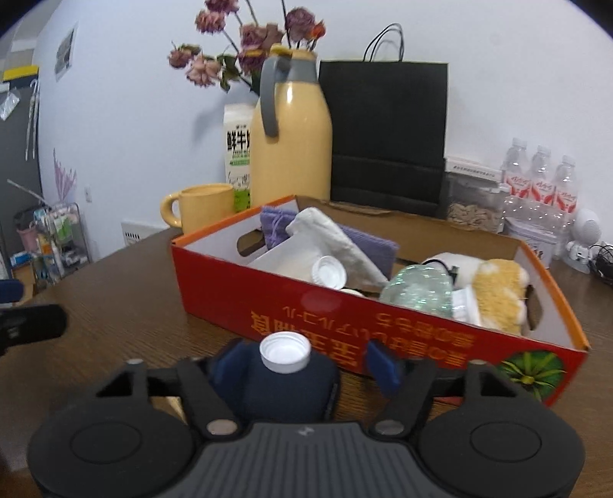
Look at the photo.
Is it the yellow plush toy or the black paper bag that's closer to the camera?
the yellow plush toy
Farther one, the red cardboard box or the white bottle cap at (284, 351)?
the red cardboard box
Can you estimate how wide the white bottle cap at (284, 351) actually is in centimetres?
2.8 centimeters
